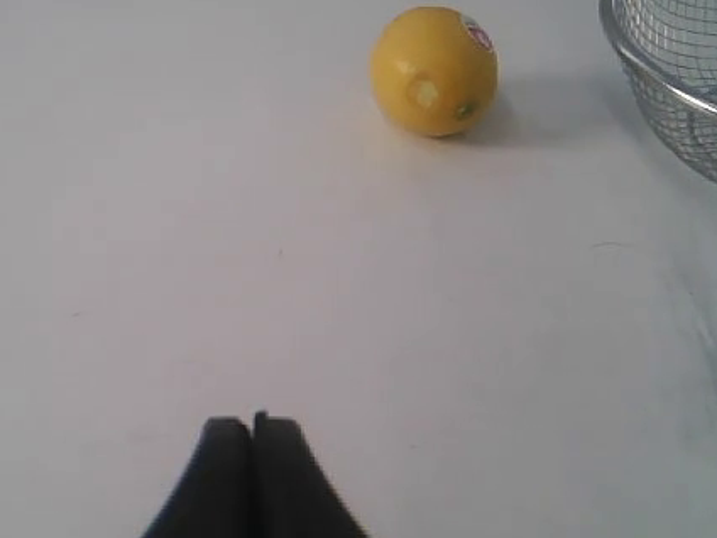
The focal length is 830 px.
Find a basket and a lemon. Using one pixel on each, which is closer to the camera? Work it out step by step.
Basket: pixel (690, 10), depth ≈ 40.8 cm
Lemon: pixel (432, 61), depth ≈ 36.6 cm
Compare the depths: 36.6 < 40.8
Answer: lemon
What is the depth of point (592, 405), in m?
0.277
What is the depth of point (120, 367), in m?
0.300
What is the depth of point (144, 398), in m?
0.289
